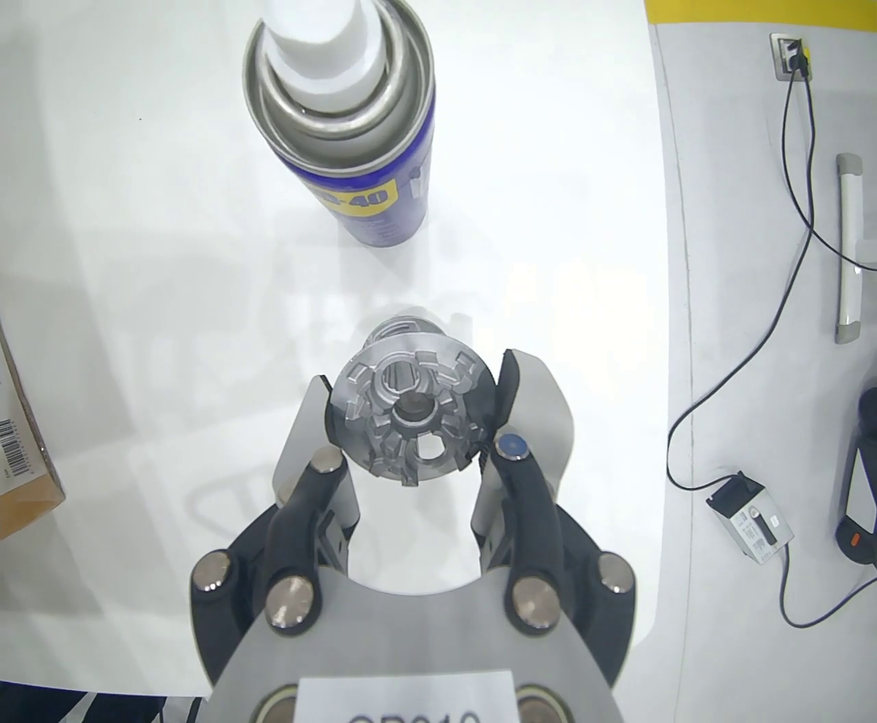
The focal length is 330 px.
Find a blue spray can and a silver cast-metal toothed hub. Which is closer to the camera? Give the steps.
Blue spray can: at (339, 81), depth ≈ 6.0 cm
Silver cast-metal toothed hub: at (412, 402), depth ≈ 10.3 cm
Depths: 6.0 < 10.3
Answer: blue spray can
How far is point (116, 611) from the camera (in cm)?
21.7
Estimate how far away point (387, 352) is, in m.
0.103
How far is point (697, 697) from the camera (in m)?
1.056
